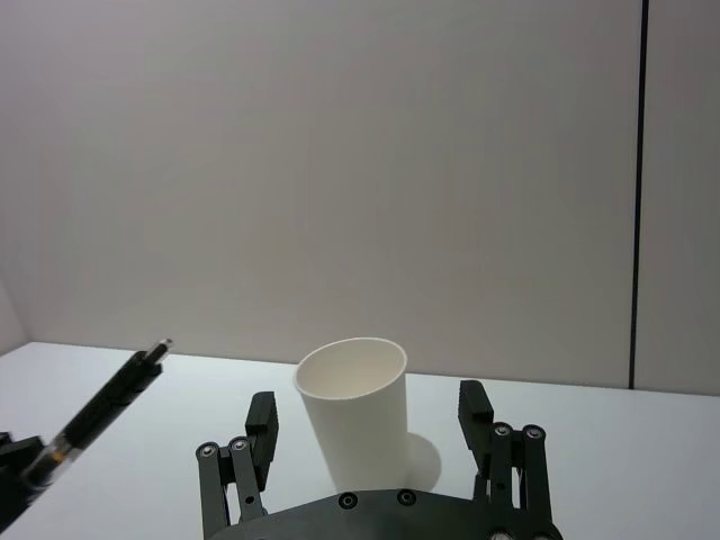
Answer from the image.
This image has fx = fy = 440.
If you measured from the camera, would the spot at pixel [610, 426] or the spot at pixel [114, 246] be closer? the spot at pixel [610, 426]
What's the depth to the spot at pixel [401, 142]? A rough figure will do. about 42cm
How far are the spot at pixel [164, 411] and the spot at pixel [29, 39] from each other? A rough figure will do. about 49cm
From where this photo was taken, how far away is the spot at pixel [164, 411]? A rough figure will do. about 53cm
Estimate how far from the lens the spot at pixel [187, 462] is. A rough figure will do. about 44cm
